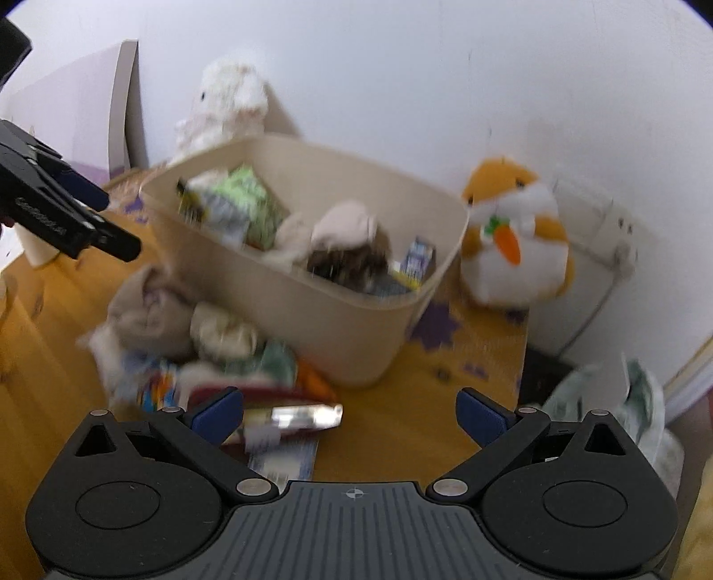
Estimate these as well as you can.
Along the camera's viewing axis, pixel x=476, y=298 is 35.0 cm out.
Looking through the camera, pixel x=599, y=286 is about 35.4 cm away.
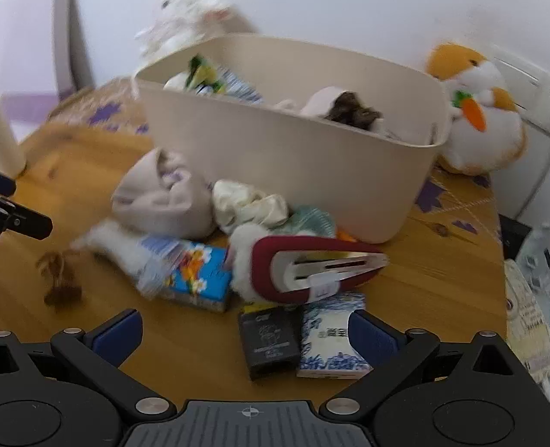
Along the camera's viewing axis, pixel x=490, y=163 is 32.7 cm out.
Looking through the camera, pixel x=357, y=250 is about 21.8 cm away.
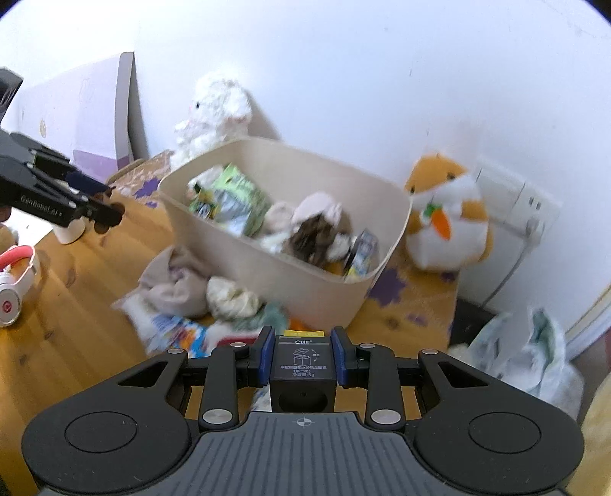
Along the camera's viewing axis, pixel x=320, y=363 is 10.6 cm out.
Looking through the camera, pixel x=485, y=158 is about 33.2 cm away.
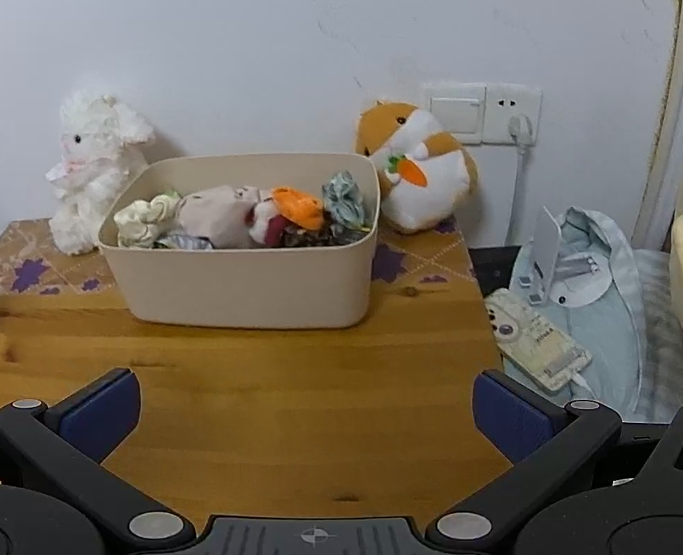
Along the camera's viewing axis, pixel x=477, y=28 is 62.7 cm out.
Looking through the camera, pixel x=1, y=117 is about 60.6 cm away.
